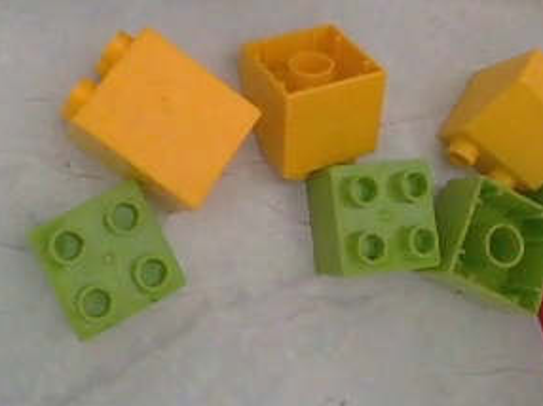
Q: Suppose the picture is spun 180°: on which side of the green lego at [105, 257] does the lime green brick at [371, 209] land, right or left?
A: left
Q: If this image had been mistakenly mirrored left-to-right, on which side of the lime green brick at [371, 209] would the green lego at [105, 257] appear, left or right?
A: right
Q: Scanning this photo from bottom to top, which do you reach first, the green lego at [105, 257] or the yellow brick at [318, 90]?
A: the green lego
